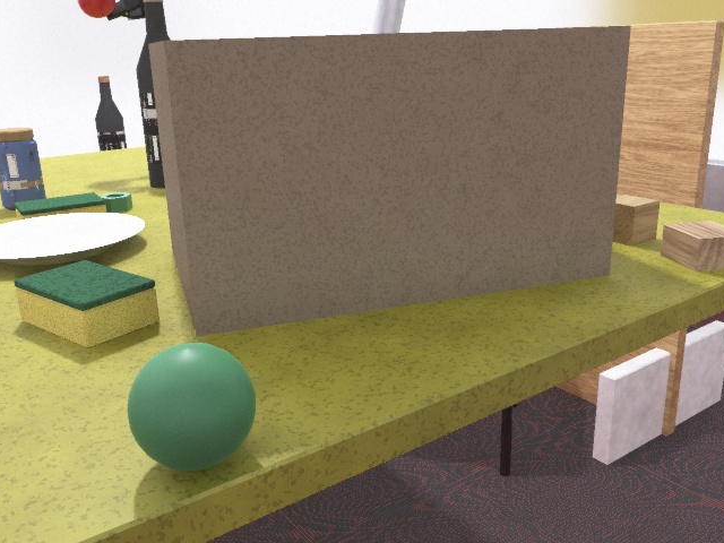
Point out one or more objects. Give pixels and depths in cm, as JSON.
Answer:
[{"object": "jar", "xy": [17, 165], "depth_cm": 98.2}, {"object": "nut", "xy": [118, 201], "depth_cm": 97.0}, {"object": "sponge", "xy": [60, 206], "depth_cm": 90.4}, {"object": "cube", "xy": [635, 220], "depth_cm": 73.9}]

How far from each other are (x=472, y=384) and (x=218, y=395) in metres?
0.183

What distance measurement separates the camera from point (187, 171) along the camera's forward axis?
50.8 cm

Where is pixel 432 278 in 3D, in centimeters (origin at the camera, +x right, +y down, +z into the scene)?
(6.0, 0.6, 59.9)

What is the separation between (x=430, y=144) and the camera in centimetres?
56.3

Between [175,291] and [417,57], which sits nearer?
[417,57]

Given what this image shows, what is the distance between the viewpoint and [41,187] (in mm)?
1016

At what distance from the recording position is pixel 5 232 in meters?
0.826

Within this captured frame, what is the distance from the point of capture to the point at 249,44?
49.7 centimetres

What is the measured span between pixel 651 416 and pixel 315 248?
5.624ft

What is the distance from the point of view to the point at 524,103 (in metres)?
0.579

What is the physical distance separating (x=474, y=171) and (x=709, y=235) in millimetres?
249

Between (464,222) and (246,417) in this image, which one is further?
(464,222)

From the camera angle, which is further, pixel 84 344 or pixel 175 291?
pixel 175 291

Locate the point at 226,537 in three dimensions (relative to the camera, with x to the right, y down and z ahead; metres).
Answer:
(-0.321, 0.634, 1.664)

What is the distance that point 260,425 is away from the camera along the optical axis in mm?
415

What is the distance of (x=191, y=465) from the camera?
13.87 inches

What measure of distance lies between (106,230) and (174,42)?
0.422 metres
